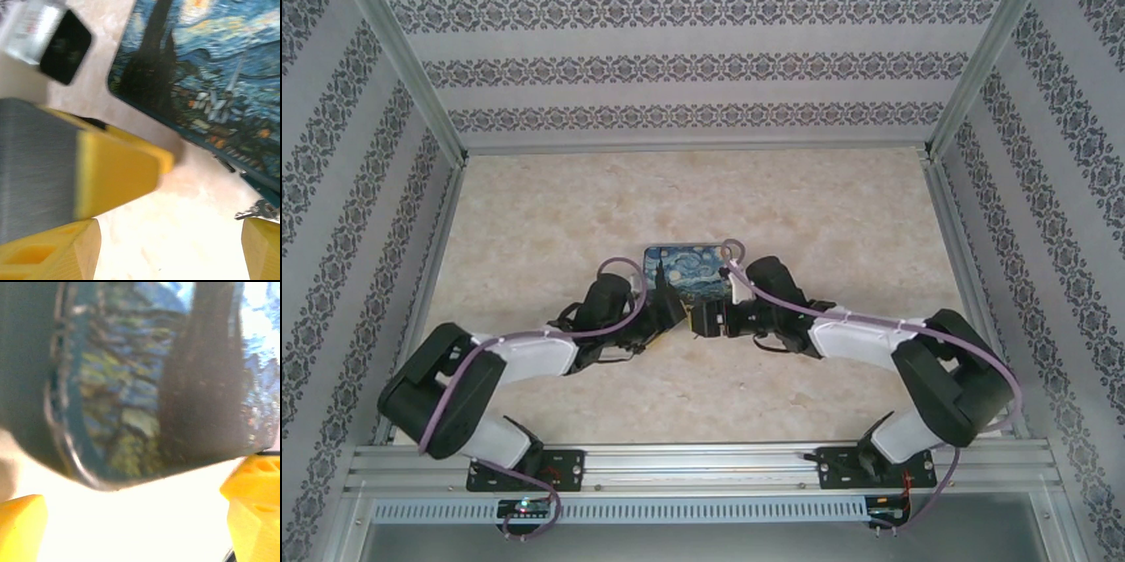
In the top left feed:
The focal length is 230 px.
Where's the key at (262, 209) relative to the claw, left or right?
Hmm, right.
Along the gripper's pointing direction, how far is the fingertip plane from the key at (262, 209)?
Still 1.6 in.
